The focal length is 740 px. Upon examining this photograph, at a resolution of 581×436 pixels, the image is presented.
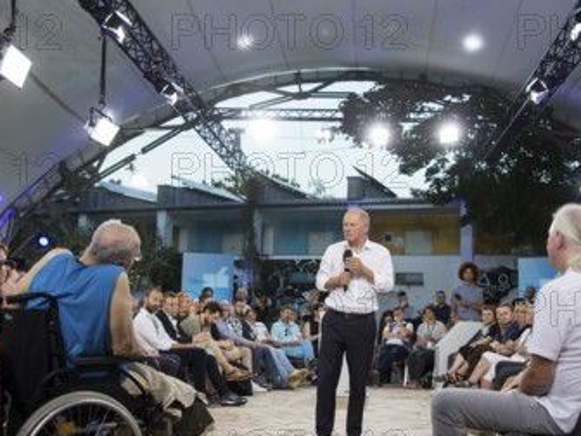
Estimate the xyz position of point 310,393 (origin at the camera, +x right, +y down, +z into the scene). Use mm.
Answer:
(228, 1976, 8355)

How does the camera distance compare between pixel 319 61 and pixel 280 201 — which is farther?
pixel 280 201

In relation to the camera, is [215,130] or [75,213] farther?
[75,213]

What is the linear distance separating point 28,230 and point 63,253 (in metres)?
9.57

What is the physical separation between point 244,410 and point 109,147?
21.0 ft

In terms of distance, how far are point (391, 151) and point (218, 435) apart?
32.6 feet

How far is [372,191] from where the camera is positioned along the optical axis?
17719mm

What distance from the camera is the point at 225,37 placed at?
9.52 meters

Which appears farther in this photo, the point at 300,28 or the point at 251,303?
the point at 251,303

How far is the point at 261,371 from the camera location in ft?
30.2

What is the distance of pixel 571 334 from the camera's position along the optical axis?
232 centimetres

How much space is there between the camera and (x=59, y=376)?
2477 mm

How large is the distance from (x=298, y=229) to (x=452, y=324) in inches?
368

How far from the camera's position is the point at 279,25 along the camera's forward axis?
366 inches

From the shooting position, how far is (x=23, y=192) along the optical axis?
11086mm

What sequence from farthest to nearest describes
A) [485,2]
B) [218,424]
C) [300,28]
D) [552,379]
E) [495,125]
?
[495,125]
[300,28]
[485,2]
[218,424]
[552,379]

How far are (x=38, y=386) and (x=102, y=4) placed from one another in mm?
5538

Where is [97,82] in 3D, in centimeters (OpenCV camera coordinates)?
(-251, -178, 990)

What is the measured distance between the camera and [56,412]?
2.26m

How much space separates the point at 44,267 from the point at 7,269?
1.18 meters

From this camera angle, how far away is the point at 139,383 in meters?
2.42

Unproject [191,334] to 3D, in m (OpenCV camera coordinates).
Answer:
(-1.03, 1.21, 7.81)

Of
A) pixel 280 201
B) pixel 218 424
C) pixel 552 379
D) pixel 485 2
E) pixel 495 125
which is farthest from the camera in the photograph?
pixel 280 201
